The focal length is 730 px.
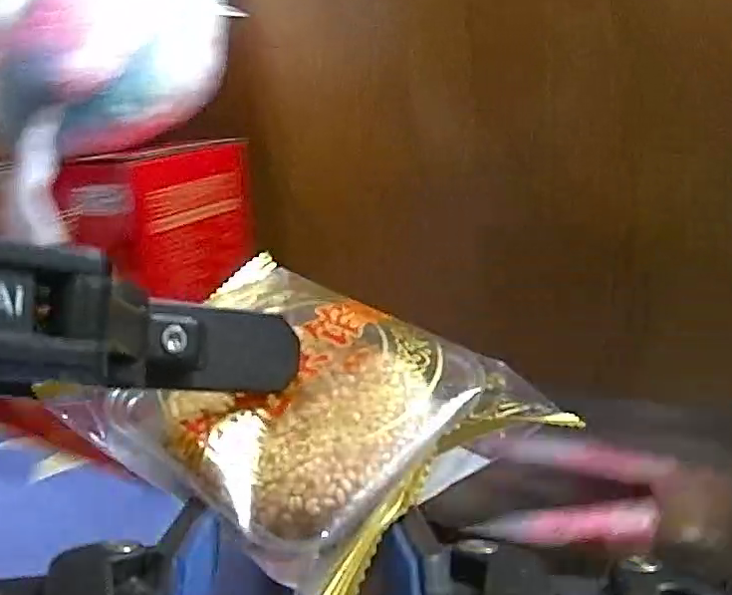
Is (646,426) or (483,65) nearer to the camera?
(646,426)

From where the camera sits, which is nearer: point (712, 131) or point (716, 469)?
point (716, 469)

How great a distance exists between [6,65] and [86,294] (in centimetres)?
32.6

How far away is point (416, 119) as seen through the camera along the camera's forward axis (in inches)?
16.63

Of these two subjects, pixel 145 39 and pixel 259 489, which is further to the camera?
pixel 145 39

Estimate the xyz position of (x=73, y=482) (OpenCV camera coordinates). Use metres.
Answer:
(-0.183, 0.116, 0.430)

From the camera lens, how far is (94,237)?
39.4cm

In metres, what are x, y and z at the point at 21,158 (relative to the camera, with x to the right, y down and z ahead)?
(-0.184, -0.077, 0.366)

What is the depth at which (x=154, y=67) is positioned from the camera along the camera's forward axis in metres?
0.39

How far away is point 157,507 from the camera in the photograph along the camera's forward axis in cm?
40.6

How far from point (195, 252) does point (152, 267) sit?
3.8 cm

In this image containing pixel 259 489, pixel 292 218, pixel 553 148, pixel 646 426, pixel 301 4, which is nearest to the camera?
pixel 259 489

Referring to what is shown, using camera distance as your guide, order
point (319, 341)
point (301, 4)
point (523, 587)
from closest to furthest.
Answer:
point (523, 587) → point (319, 341) → point (301, 4)

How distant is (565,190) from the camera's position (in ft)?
1.30

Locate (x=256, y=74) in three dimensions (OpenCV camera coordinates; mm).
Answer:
(-69, -145, 463)

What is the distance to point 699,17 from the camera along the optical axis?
0.33m

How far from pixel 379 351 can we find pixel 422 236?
11.26 inches

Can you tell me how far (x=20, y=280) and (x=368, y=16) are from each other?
356 mm

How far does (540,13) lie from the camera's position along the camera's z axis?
1.212 feet

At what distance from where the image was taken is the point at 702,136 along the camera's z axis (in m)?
0.35

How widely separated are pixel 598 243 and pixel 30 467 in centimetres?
38.0

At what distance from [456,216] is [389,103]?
0.08 m

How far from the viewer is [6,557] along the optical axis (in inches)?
13.95
